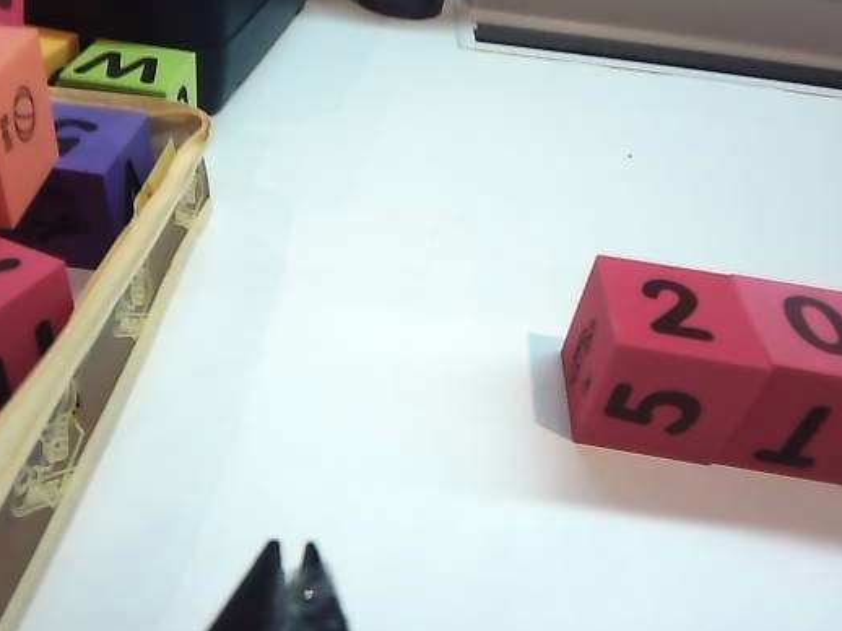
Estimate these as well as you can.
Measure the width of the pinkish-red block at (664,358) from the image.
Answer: about 7.4 centimetres
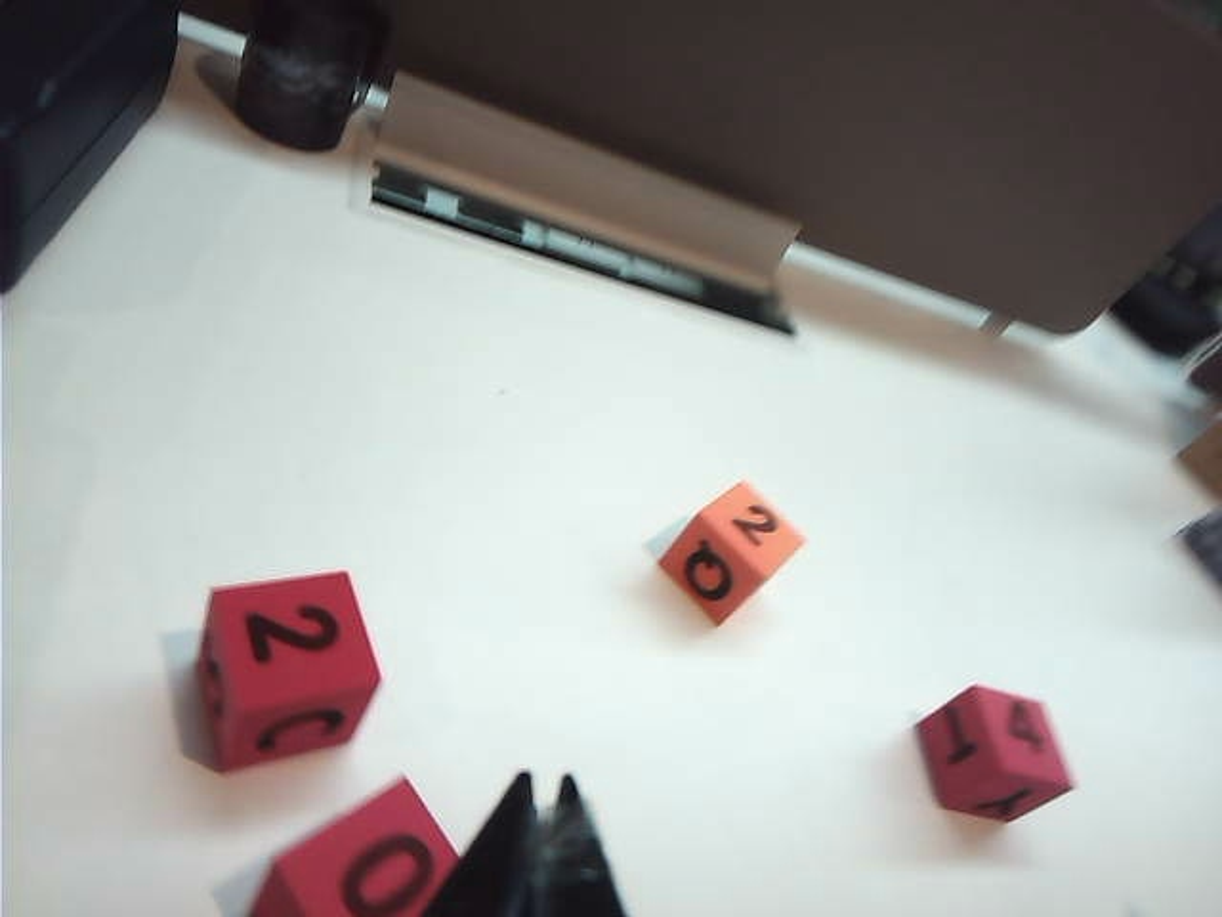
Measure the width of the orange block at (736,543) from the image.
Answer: about 6.6 centimetres
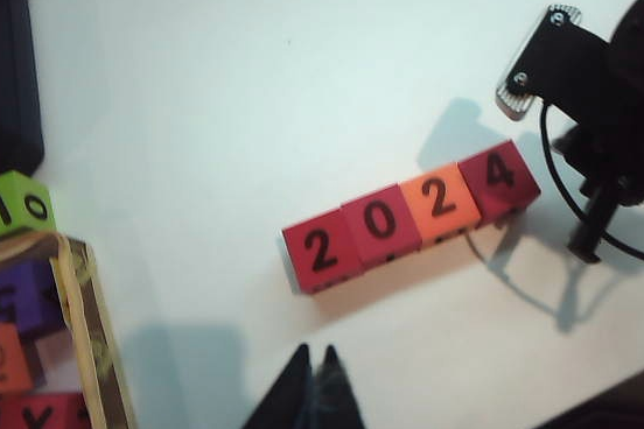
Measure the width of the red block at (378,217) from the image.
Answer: about 4.9 centimetres
